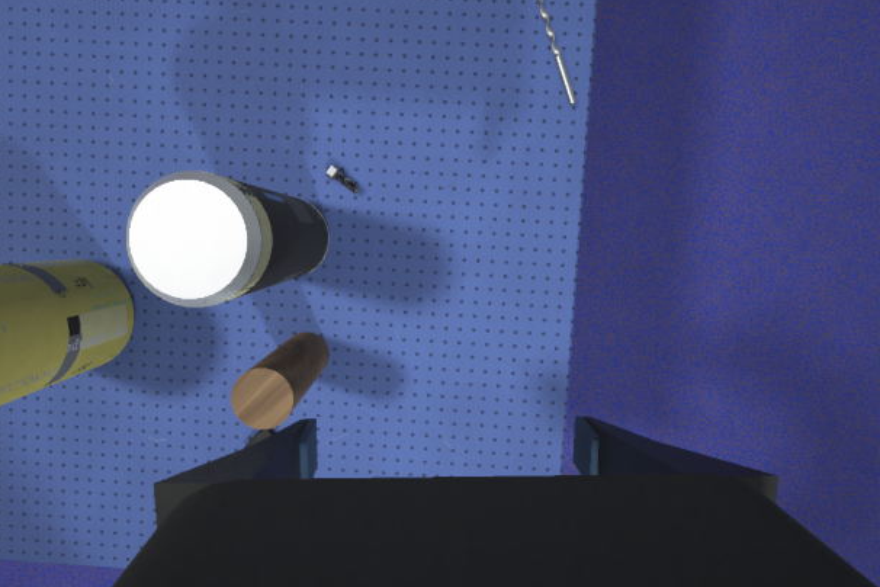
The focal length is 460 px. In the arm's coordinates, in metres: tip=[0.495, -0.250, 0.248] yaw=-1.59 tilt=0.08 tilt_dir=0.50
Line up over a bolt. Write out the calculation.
Bolt: at (340, 177)
Spot straight below the gripper: (435, 332)
Error right in the image: about -0.061 m
Error up in the image: about 0.102 m
Image right, in the arm's axes = (cos(yaw), sin(yaw)) = (cos(-1.59), sin(-1.59)) = (-0.019, -1.000)
Image up, in the arm's axes = (-sin(yaw), cos(yaw)) = (1.000, -0.019)
Move = error right * image right + error up * image up = -0.061 * (-0.019, -1.000) + 0.102 * (1.000, -0.019) = (0.103, 0.059) m
New position = tip + move = (0.495, -0.250) + (0.103, 0.059) = (0.598, -0.191) m
Distance to move = sqrt(0.103^2 + 0.059^2) = 0.119 m
Lined up before the move (within 0.02 m)? 0.119 >= 0.02, so no
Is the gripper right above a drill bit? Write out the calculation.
Drill bit: at (556, 54)
Spot straight below the gripper: (435, 332)
Error right in the image: about 0.079 m
Error up in the image: about 0.180 m
Image right, in the arm's axes = (cos(yaw), sin(yaw)) = (cos(-1.59), sin(-1.59)) = (-0.019, -1.000)
Image up, in the arm's axes = (-sin(yaw), cos(yaw)) = (1.000, -0.019)
Move = error right * image right + error up * image up = 0.079 * (-0.019, -1.000) + 0.180 * (1.000, -0.019) = (0.178, -0.082) m
New position = tip + move = (0.495, -0.250) + (0.178, -0.082) = (0.673, -0.332) m
Distance to move = sqrt(0.178^2 + (-0.082)^2) = 0.196 m
Lined up (within 0.02 m)? 0.196 >= 0.02, so no
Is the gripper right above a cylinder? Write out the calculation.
Cylinder: at (279, 381)
Spot straight below the gripper: (435, 332)
Error right in the image: about -0.078 m
Error up in the image: about -0.006 m
Image right, in the arm's axes = (cos(yaw), sin(yaw)) = (cos(-1.59), sin(-1.59)) = (-0.019, -1.000)
Image up, in the arm's axes = (-sin(yaw), cos(yaw)) = (1.000, -0.019)
Move = error right * image right + error up * image up = -0.078 * (-0.019, -1.000) + (-0.006) * (1.000, -0.019) = (-0.005, 0.078) m
New position = tip + move = (0.495, -0.250) + (-0.005, 0.078) = (0.490, -0.172) m
Distance to move = sqrt((-0.005)^2 + 0.078^2) = 0.078 m
Lined up (within 0.02 m)? 0.078 >= 0.02, so no
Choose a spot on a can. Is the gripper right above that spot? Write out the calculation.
Can: at (220, 239)
Spot straight below the gripper: (435, 332)
Error right in the image: about -0.083 m
Error up in the image: about 0.064 m
Image right, in the arm's axes = (cos(yaw), sin(yaw)) = (cos(-1.59), sin(-1.59)) = (-0.019, -1.000)
Image up, in the arm's axes = (-sin(yaw), cos(yaw)) = (1.000, -0.019)
Move = error right * image right + error up * image up = -0.083 * (-0.019, -1.000) + 0.064 * (1.000, -0.019) = (0.066, 0.082) m
New position = tip + move = (0.495, -0.250) + (0.066, 0.082) = (0.561, -0.168) m
Distance to move = sqrt(0.066^2 + 0.082^2) = 0.105 m
Lined up (within 0.02 m)? 0.105 >= 0.02, so no
